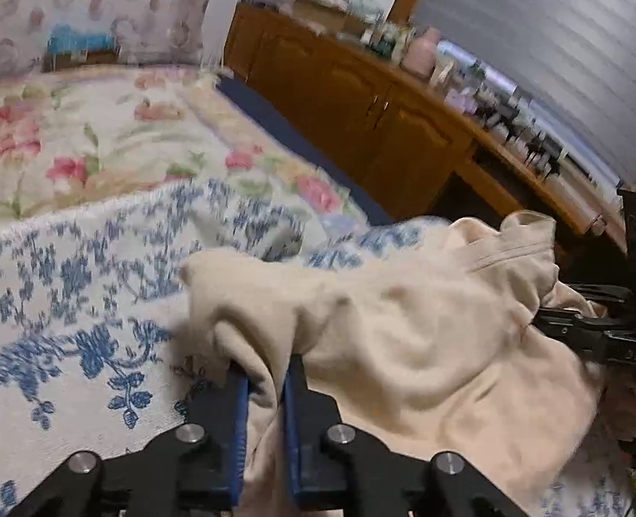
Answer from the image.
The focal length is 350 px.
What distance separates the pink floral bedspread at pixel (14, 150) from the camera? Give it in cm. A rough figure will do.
52 centimetres

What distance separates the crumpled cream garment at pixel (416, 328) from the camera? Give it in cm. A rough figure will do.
15 centimetres

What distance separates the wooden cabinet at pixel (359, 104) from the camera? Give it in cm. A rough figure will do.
136 centimetres

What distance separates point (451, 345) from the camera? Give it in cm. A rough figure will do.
15 centimetres

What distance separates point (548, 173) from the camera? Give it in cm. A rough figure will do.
111 centimetres

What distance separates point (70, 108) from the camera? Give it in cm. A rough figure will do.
70 centimetres

